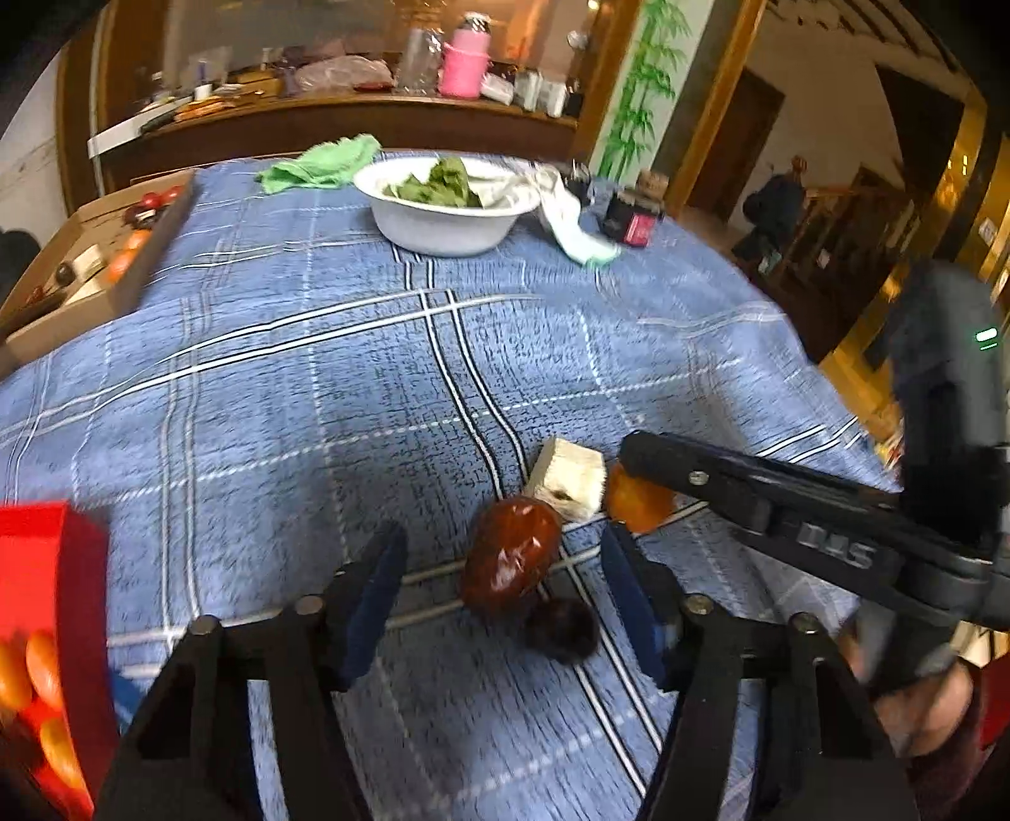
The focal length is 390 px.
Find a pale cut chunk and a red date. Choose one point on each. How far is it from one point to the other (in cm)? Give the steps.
Pale cut chunk: at (566, 476), depth: about 14.8 cm
Red date: at (511, 561), depth: about 12.9 cm
Gap in the image plane: about 3.5 cm
Depth gap = 14.8 - 12.9 = 1.9 cm
Straight-line distance = sqrt(gap in the image plane^2 + depth gap^2) = sqrt(3.5^2 + 1.9^2) = 4.0 cm
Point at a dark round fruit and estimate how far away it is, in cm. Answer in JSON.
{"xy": [561, 630], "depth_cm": 12.0}
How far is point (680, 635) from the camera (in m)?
0.07
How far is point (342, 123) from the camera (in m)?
0.51
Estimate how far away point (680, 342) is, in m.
0.23
